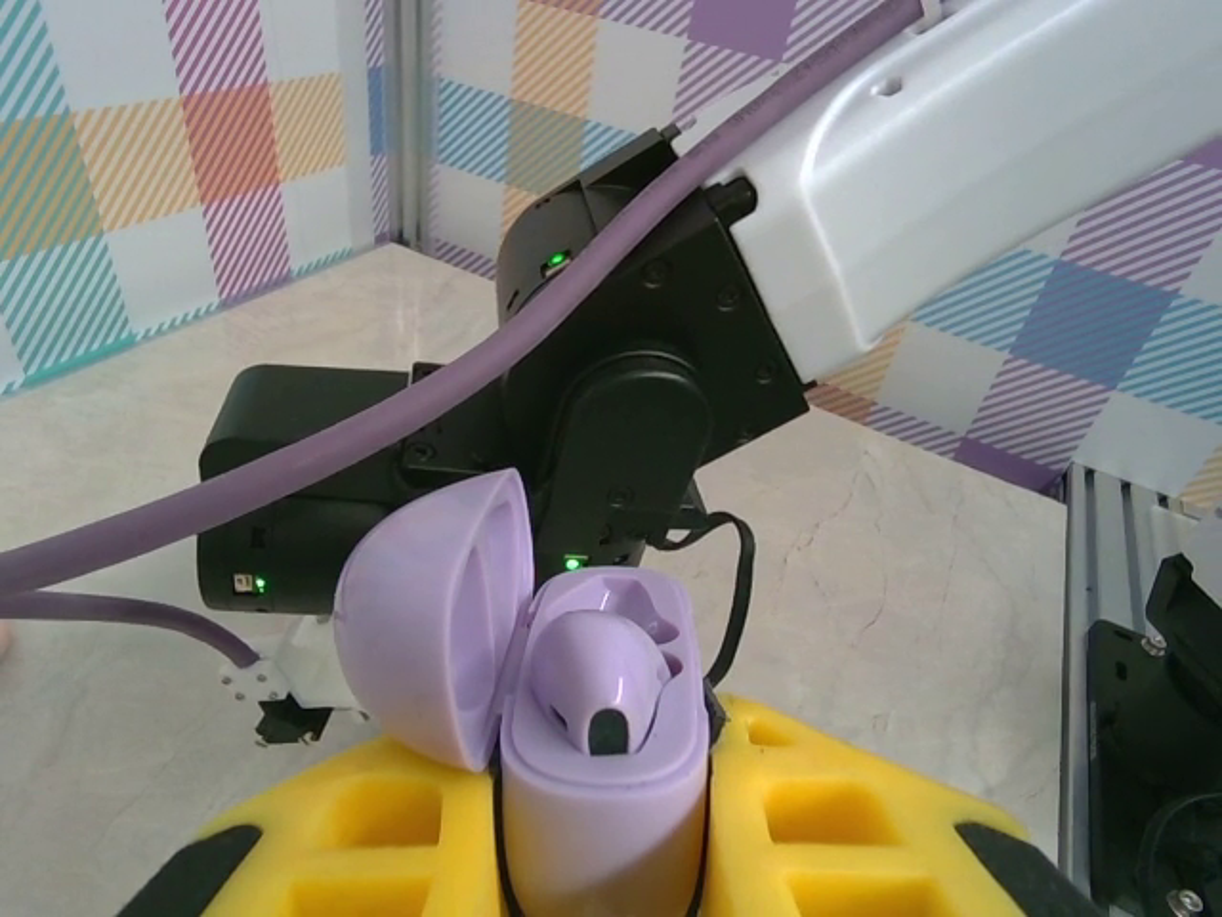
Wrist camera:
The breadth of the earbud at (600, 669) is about 1.3 cm.
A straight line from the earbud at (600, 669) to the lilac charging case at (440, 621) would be 1.5 cm long.
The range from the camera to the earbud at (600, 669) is 6.9 cm.
